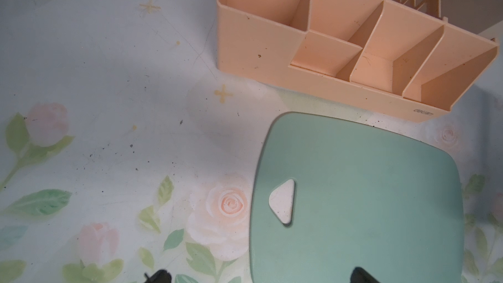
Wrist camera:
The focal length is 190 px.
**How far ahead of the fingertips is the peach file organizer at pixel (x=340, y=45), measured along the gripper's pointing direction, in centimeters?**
Roughly 18.2 cm.

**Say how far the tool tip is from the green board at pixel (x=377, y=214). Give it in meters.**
Roughly 0.247 m.

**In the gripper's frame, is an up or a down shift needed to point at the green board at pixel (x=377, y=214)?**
Down.

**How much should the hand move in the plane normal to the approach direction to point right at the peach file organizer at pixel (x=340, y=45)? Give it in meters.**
0.090 m to the right and 0.100 m up.

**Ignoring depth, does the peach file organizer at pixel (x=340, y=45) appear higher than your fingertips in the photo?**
Yes.

